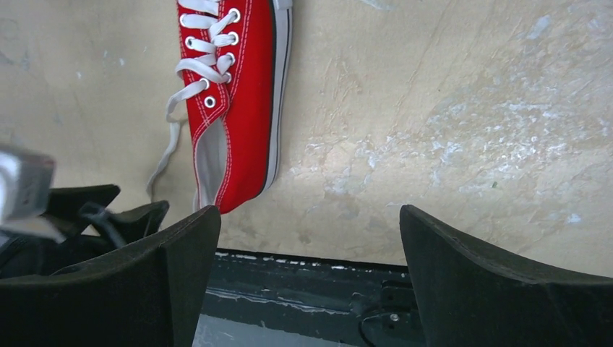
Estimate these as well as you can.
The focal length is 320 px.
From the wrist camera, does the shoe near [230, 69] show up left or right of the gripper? Left, that's it.
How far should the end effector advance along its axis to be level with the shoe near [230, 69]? About 0.142 m.
